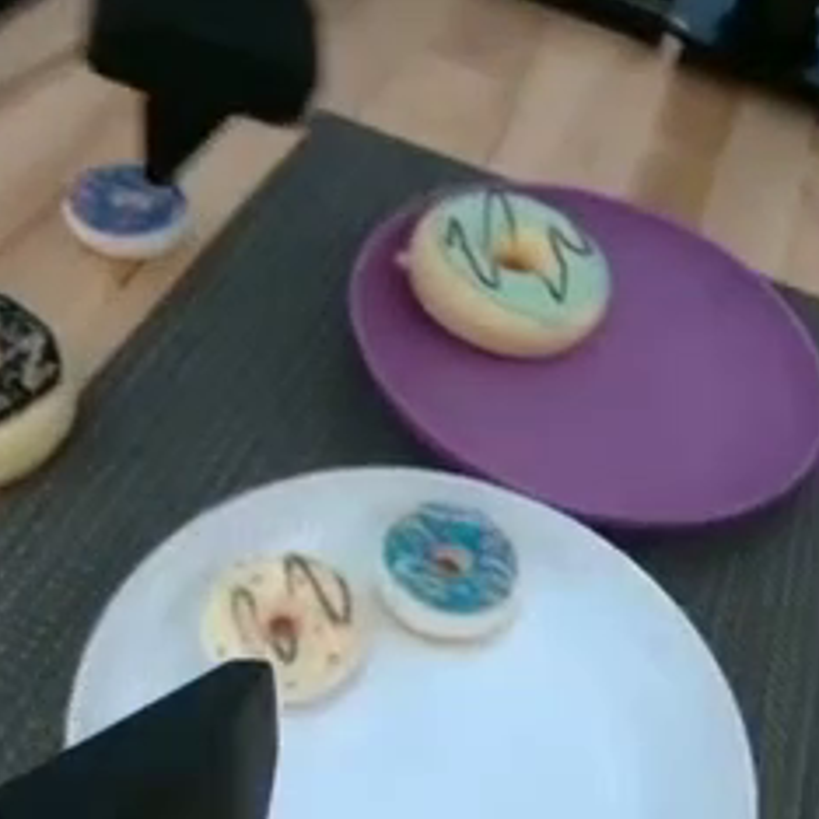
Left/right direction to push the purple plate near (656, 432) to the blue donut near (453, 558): left.
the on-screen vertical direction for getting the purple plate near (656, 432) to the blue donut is down
